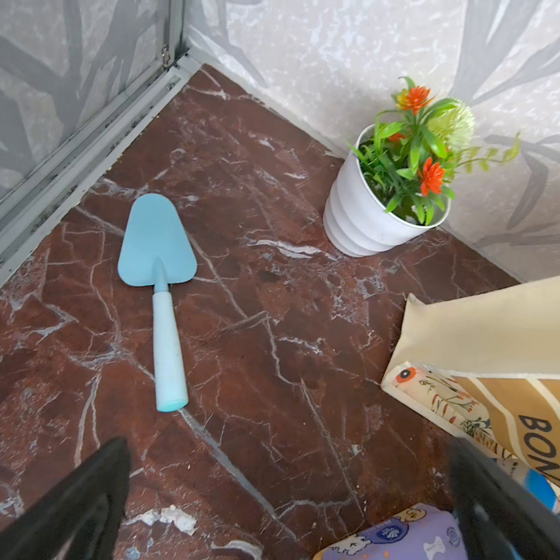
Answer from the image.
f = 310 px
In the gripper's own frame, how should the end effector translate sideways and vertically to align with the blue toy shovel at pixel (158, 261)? left: 13.5 centimetres and down: 4.1 centimetres
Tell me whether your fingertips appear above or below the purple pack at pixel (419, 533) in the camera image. above
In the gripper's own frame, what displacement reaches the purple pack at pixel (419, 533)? right: 11.6 centimetres, down: 23.4 centimetres and forward: 9.4 centimetres
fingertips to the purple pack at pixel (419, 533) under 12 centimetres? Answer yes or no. no
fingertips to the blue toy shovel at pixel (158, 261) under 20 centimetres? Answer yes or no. no
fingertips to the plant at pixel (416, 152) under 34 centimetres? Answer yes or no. yes
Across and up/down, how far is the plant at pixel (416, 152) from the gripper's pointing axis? right: 11.0 centimetres and up: 5.6 centimetres
